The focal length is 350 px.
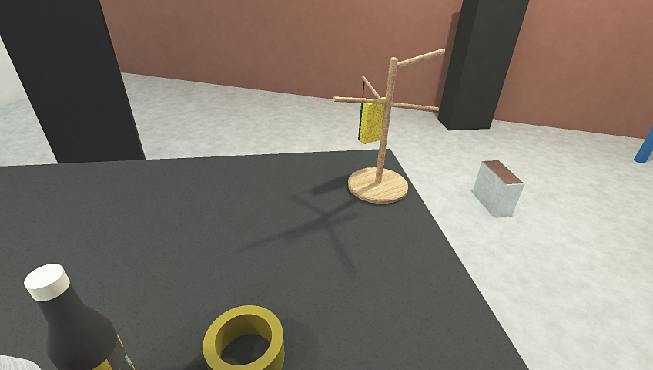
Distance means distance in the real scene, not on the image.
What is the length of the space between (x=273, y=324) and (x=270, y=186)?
426mm

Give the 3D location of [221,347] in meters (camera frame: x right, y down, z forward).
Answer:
(-0.150, 0.232, 0.507)

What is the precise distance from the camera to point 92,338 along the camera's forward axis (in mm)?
365

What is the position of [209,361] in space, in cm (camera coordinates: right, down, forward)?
(-15.0, 22.5, 45.3)

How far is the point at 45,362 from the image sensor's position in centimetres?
49.4

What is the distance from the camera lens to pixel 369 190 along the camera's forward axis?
2.779 ft

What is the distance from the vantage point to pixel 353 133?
286.1 cm

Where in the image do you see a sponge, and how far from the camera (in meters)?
(370, 122), 0.855 meters

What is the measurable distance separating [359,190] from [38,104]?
193.0 centimetres

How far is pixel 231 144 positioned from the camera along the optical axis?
264.7 centimetres

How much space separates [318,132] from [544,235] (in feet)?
5.597

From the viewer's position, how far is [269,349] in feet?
1.538

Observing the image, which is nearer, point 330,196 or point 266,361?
point 266,361

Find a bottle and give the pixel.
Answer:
(75, 325)

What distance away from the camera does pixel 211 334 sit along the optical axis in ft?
1.591

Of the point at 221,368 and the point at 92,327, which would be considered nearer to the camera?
the point at 92,327

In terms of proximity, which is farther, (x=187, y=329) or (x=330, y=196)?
(x=330, y=196)

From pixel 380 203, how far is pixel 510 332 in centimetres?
99.0

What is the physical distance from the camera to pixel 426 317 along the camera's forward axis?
1.877 ft
